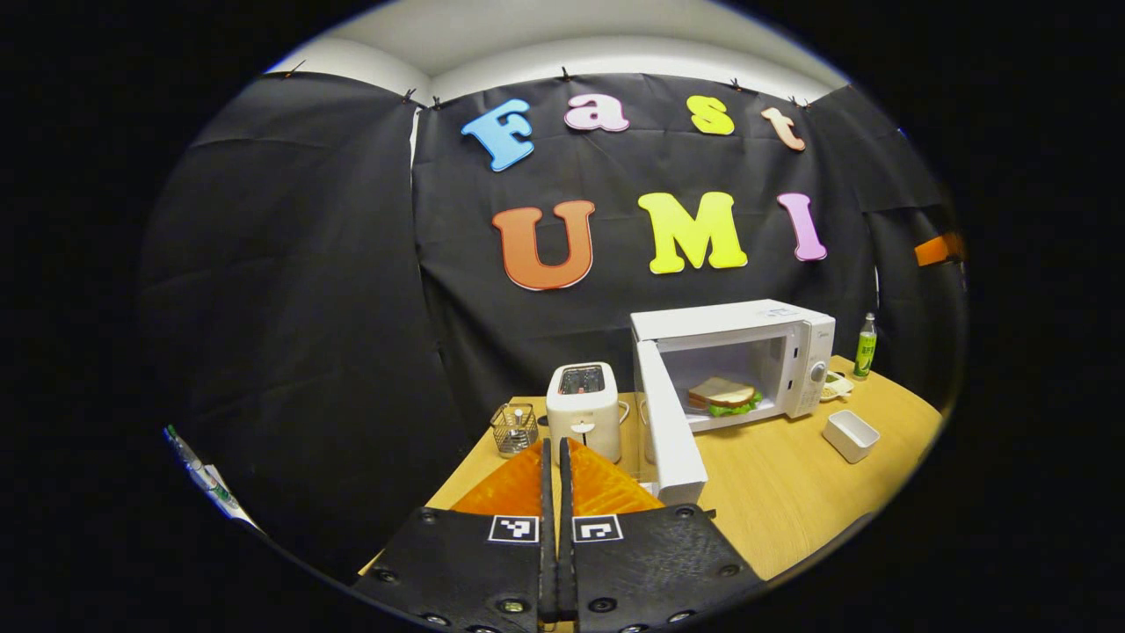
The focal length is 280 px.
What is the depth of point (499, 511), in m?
0.076
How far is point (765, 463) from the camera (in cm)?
32.8
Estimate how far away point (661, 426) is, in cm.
19.8
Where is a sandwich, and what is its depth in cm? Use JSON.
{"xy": [722, 395], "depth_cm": 47.0}
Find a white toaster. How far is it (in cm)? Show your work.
Pixel: (584, 409)
Endpoints: (546, 416), (619, 411)
Size in pixels = sqrt((619 - 546)^2 + (416 - 411)^2) = 73 px
True size: about 11.6 cm
Distance = focal length * true size / size in pixels = 280 * 11.6 / 73 = 44.5 cm
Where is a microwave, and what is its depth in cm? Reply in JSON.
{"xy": [747, 338], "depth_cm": 41.0}
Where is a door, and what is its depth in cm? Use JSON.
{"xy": [670, 422], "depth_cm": 20.1}
